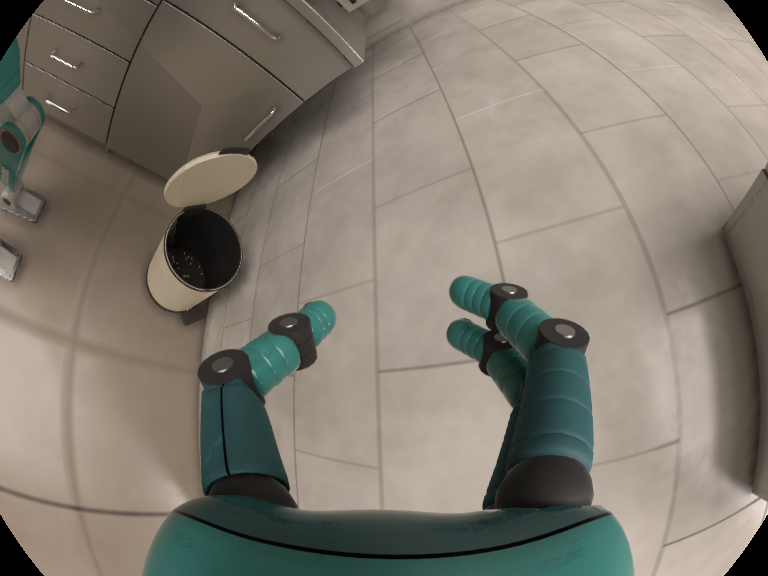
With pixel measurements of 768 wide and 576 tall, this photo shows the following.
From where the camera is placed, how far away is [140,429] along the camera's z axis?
1.732 ft

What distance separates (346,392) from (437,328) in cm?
18.2

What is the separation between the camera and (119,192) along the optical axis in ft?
1.973

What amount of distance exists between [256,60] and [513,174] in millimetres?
643

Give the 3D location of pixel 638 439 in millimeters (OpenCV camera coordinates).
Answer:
(278, 166, 164)

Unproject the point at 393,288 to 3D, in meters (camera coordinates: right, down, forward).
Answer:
(0.015, 0.001, 0.416)

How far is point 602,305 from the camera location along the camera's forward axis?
238 mm

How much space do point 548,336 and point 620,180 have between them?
372mm

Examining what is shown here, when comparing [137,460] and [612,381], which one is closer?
[612,381]

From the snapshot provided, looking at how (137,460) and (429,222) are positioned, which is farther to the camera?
(137,460)

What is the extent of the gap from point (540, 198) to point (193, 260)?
1083mm

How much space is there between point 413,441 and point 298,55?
0.810m

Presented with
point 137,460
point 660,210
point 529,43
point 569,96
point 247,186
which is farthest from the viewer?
point 247,186

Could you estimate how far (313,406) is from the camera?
17.19 inches

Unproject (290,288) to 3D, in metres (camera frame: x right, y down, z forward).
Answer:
(-0.209, 0.001, 0.577)

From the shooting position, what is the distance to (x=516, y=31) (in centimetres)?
43.6

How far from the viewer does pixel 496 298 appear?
0.097 m

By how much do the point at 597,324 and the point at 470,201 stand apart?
0.830 ft

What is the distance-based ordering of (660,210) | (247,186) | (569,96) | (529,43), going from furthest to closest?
1. (247,186)
2. (529,43)
3. (569,96)
4. (660,210)

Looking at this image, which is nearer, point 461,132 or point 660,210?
point 660,210

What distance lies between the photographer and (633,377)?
0.193 metres

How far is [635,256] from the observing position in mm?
223

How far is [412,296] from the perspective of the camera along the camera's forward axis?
39.3 centimetres
